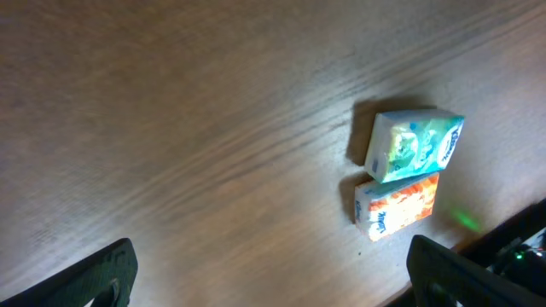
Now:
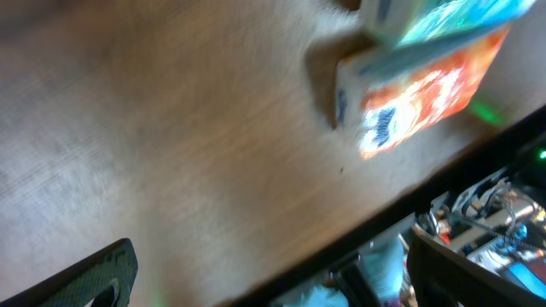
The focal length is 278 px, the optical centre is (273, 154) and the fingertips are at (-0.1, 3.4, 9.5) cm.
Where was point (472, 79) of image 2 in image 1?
[427, 198]
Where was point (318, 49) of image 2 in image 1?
[345, 181]
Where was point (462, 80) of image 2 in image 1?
[421, 198]
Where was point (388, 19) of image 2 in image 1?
[377, 170]
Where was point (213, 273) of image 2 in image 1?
out of view
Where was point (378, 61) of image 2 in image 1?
[375, 188]
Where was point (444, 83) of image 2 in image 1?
[411, 200]
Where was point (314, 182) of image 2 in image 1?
[341, 261]
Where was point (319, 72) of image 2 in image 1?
[345, 192]
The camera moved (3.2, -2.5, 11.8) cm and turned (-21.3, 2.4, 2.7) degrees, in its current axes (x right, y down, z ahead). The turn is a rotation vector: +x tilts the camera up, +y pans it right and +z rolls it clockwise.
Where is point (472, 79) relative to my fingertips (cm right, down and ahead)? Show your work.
In image 1: (427, 198)
Lens distortion: small
Corrected for the turn = (427, 198) rotated by (21.3, -2.4, -2.7) degrees = (414, 86)
Parallax in x = 414 − 472 = -58 px
Pixels from centre = 414 − 273 = 141 px
Depth = (focal length × move right − pixels from centre × move ahead) / parallax = (278 × 3.2 − 141 × 11.8) / (-58) = (889.6 − 1663.8) / (-58) = -774.2 / (-58) = 13.3 cm
Right of the camera = (x − centre x) × depth / focal length = (472 − 273) × 13.3 / 278 = 9.5 cm
Down from the camera = (y − centre y) × depth / focal length = (79 − 154) × 13.3 / 278 = -3.6 cm
From the fingertips = (right, down, depth) − fingertips = (9.5, -3.6, 13.3) − (-0.1, 3.4, 9.5) = (9.6, -7.0, 3.8) cm
Between the fingers? no
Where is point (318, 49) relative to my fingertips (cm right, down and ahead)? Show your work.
In image 1: (345, 181)
Lens distortion: small
Corrected for the turn = (345, 181) rotated by (21.3, -2.4, -2.7) degrees = (334, 73)
Parallax in y = 73 − 49 = 24 px
Pixels from centre = 73 − 154 = -81 px
Depth = (focal length × move down − pixels from centre × move ahead) / parallax = (278 × (-2.5) − (-81) × 11.8) / 24 = (-695 − (-955.8)) / 24 = 260.8 / 24 = 10.9 cm
Right of the camera = (x − centre x) × depth / focal length = (318 − 273) × 10.9 / 278 = 1.8 cm
Down from the camera = (y − centre y) × depth / focal length = (49 − 154) × 10.9 / 278 = -4.1 cm
From the fingertips = (right, down, depth) − fingertips = (1.8, -4.1, 10.9) − (-0.1, 3.4, 9.5) = (1.9, -7.5, 1.4) cm
Between the fingers? no
